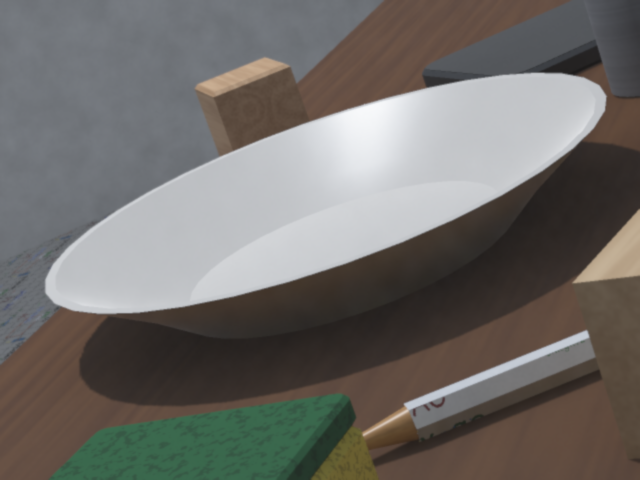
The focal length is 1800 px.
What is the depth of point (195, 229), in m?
0.553
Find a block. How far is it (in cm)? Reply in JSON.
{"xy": [251, 104], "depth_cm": 65.6}
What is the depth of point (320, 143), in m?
0.576
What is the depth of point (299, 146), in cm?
57.7
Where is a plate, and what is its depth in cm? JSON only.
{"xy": [331, 210], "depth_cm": 55.2}
